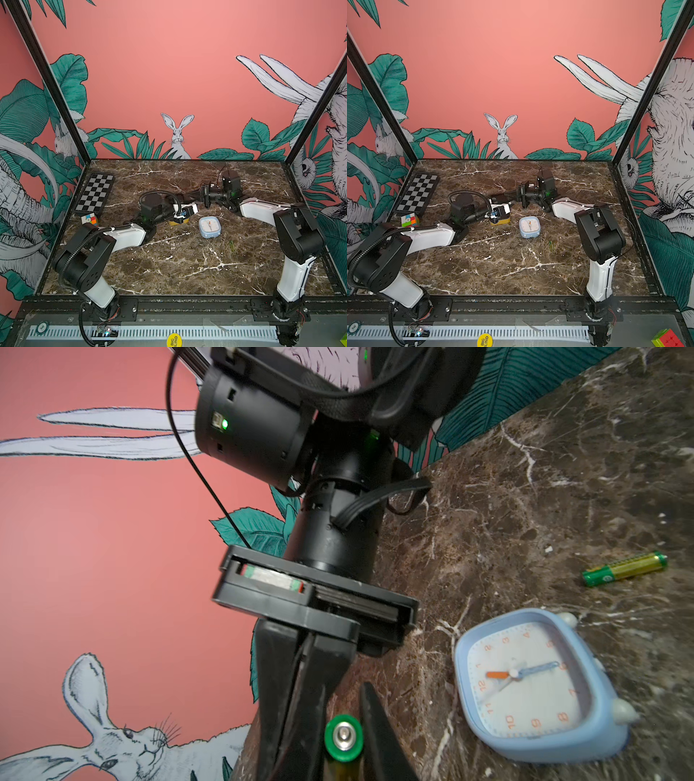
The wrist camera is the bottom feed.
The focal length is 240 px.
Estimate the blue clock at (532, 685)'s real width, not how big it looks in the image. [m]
0.091
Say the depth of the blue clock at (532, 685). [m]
0.176
